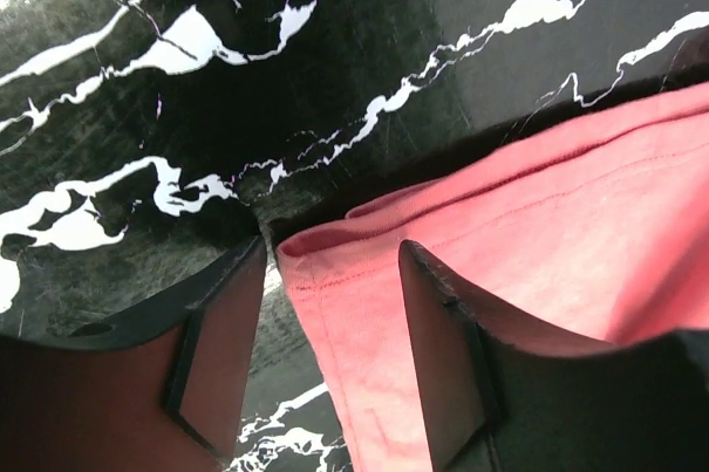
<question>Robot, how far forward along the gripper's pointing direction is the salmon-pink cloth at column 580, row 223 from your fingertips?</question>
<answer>The salmon-pink cloth at column 580, row 223: 3.2 cm.</answer>
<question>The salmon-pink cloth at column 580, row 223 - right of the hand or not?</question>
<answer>yep</answer>
